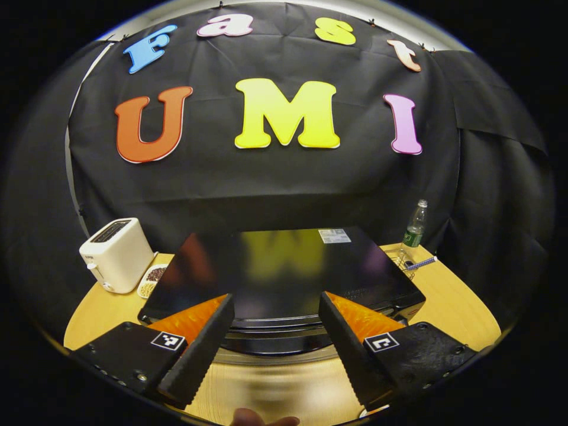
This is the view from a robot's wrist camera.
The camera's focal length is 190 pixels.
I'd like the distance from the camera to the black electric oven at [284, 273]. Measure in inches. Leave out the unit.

7.6

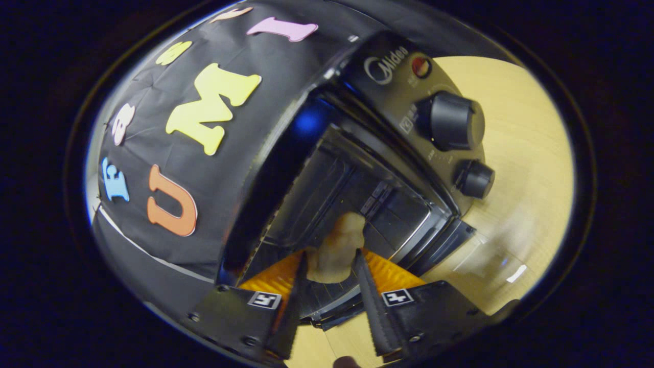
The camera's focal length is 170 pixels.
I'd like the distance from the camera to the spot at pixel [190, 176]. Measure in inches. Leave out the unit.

16.8

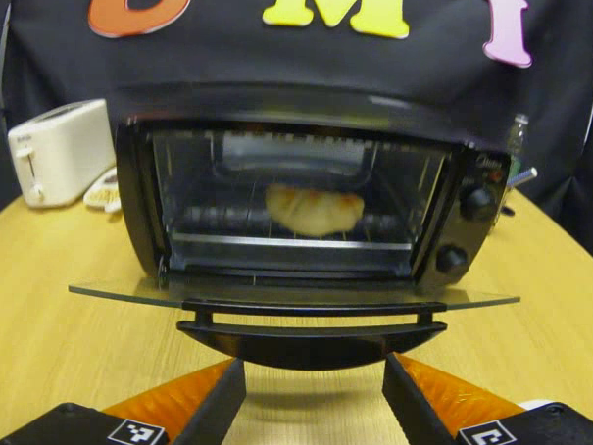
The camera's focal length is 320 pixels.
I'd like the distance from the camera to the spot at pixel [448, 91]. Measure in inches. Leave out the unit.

23.8

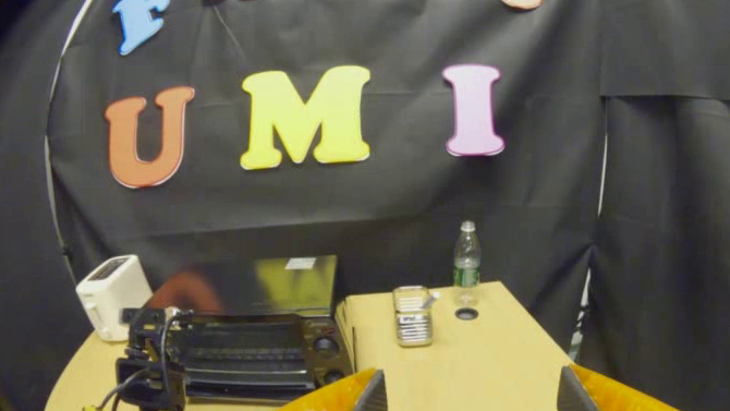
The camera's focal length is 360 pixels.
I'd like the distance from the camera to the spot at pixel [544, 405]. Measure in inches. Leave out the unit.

14.7

